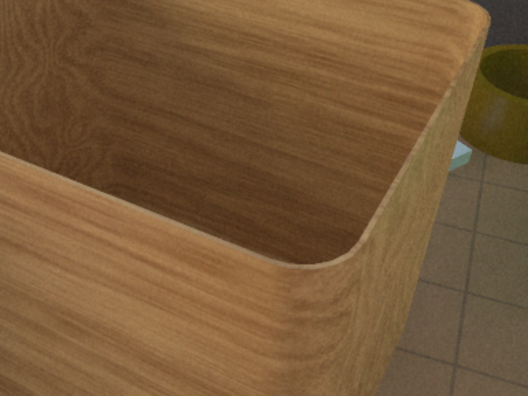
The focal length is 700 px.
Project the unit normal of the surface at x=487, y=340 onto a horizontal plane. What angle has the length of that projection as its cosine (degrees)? About 90°.
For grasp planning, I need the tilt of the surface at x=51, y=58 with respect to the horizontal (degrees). About 90°.
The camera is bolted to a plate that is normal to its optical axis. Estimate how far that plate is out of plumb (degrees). About 40°.
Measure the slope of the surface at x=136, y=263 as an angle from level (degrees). About 90°.
